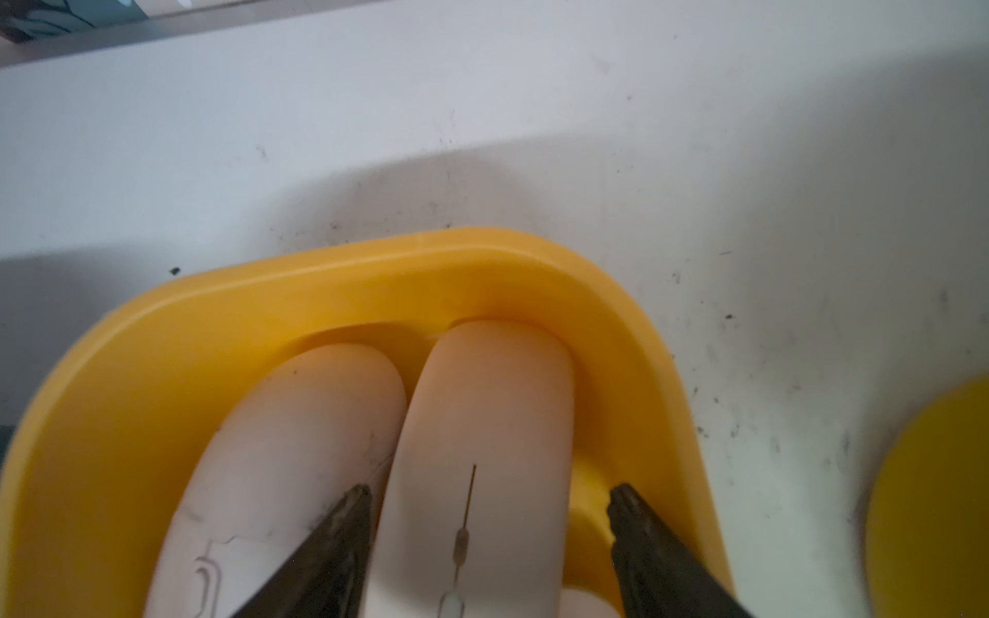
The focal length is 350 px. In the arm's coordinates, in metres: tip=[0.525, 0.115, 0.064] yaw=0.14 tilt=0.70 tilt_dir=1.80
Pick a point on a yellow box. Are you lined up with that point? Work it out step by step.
Yellow box: pixel (374, 268)
Going straight down, the gripper lands at: (493, 503)
Gap right in the picture ≈ -0.030 m
Gap up in the picture ≈ 0.057 m
Picture right, in the arm's axes = (cos(yaw), sin(yaw)) = (cos(0.14), sin(0.14)) = (0.990, 0.140)
Picture up, in the arm's axes = (-sin(yaw), cos(yaw)) = (-0.140, 0.990)
Move = gap right * picture right + gap up * picture up = -0.030 * (0.990, 0.140) + 0.057 * (-0.140, 0.990) = (-0.038, 0.052) m
Target = tip + move = (0.525, 0.115) + (-0.038, 0.052) = (0.487, 0.167) m
Distance to move = sqrt((-0.038)^2 + 0.052^2) = 0.064 m
Lined up (within 0.02 m)? 0.064 >= 0.02, so no
